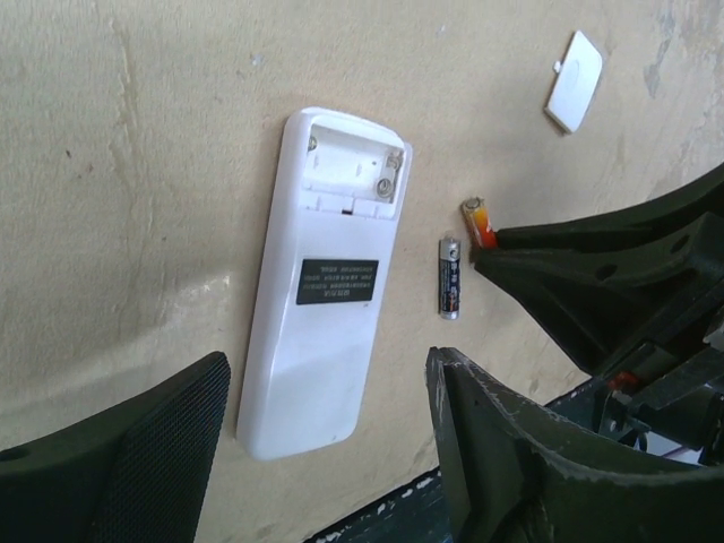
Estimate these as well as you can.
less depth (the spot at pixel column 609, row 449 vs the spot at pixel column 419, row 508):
the spot at pixel column 609, row 449
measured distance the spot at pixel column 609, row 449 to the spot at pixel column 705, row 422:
454 mm
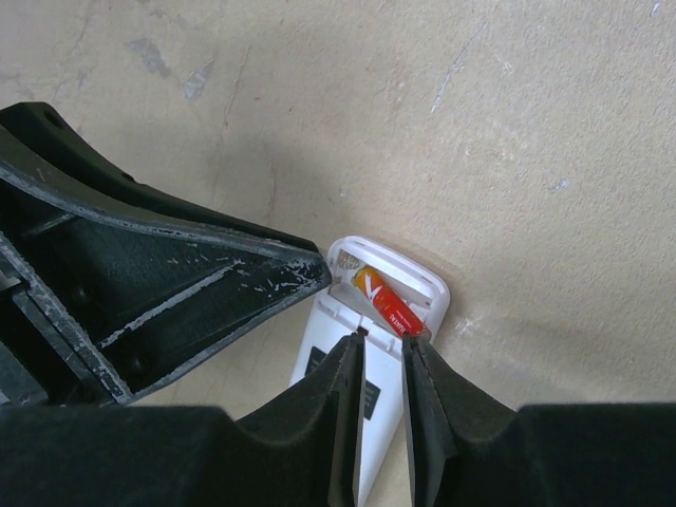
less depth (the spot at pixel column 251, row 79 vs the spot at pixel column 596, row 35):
the spot at pixel column 596, row 35
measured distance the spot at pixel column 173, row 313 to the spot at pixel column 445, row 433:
125 mm
